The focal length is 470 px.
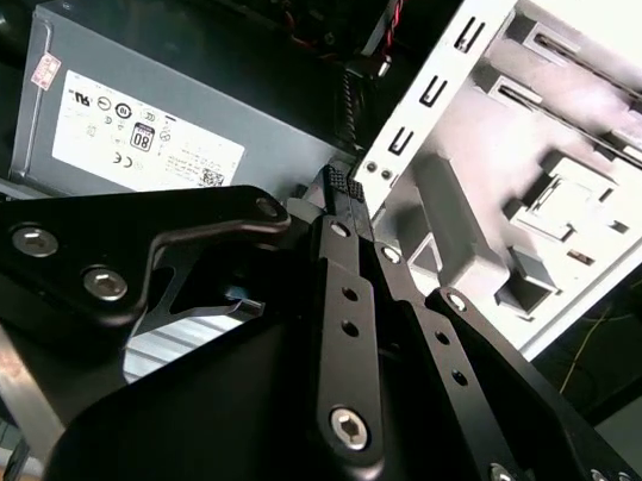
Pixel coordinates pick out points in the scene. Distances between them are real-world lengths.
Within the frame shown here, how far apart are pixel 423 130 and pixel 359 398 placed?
135 millimetres

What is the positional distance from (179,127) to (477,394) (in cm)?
16.2

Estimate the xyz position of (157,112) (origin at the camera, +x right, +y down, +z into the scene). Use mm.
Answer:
(-69, -54, 195)

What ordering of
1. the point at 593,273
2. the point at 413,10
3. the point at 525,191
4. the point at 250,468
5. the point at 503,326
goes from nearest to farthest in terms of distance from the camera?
the point at 250,468 → the point at 413,10 → the point at 525,191 → the point at 593,273 → the point at 503,326

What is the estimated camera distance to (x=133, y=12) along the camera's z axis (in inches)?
8.48

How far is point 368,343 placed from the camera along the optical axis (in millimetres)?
84

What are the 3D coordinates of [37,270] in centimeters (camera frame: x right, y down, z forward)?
(-4.2, 0.4, 6.8)

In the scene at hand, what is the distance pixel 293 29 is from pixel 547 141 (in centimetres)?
20.8

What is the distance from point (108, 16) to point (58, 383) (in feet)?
0.60

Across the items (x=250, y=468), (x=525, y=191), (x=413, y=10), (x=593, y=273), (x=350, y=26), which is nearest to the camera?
(x=250, y=468)

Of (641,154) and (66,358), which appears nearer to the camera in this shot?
(66,358)

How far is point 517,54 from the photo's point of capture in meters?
0.33

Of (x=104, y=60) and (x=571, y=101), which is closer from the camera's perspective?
(x=104, y=60)

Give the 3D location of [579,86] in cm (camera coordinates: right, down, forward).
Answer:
(18.5, -11.0, 33.8)

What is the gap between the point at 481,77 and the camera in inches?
13.16

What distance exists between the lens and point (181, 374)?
6.9cm

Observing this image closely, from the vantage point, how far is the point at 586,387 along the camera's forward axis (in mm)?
1756

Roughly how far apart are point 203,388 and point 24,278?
3.0cm

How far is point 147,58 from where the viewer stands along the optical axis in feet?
0.60

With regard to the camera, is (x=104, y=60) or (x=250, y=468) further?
(x=104, y=60)

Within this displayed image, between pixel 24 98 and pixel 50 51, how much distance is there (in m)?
0.03

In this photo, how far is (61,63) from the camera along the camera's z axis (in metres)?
0.18

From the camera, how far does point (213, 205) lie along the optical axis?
105 millimetres
